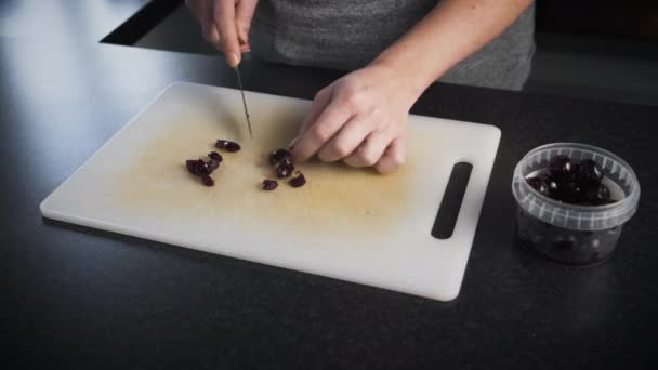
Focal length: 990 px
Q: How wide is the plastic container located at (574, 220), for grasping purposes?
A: 106 mm
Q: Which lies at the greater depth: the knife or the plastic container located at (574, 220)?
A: the knife
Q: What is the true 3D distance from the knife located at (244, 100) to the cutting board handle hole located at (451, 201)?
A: 237 mm
